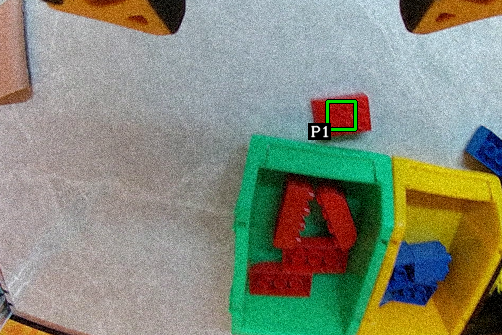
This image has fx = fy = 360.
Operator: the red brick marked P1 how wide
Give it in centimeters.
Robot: 3.5
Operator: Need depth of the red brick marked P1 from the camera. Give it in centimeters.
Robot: 29.4
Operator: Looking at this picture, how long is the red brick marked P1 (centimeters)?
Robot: 4.9
